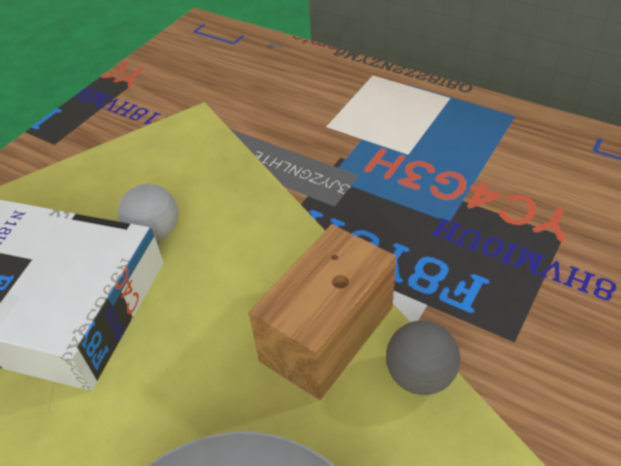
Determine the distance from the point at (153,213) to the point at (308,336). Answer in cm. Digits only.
15
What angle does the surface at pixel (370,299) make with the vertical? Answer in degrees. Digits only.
0
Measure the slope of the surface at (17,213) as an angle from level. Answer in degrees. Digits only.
0
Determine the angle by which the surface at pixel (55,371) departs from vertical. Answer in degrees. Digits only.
0
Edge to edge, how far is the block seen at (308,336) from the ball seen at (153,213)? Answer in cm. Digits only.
11
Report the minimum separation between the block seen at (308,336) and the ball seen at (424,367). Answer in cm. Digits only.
2
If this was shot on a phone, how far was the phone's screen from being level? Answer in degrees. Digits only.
43
